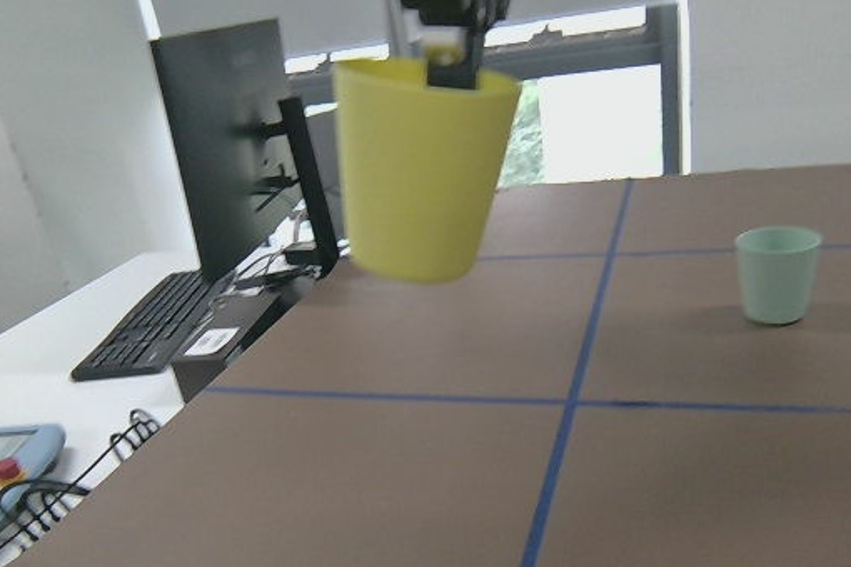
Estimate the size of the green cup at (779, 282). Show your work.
True size ≈ 10.3 cm
Opposite edges: (779, 227), (779, 324)
Apparent size = 324 - 227 = 97 px
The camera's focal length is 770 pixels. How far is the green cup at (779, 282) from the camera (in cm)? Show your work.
Distance = focal length * true size / apparent size = 770 * 10.3 / 97 = 81.8 cm
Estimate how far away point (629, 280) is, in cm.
94.3
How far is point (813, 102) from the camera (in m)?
2.28
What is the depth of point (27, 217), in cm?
221.2
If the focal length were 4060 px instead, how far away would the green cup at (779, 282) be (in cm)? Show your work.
Distance = focal length * true size / apparent size = 4060 * 10.3 / 97 = 431.1 cm
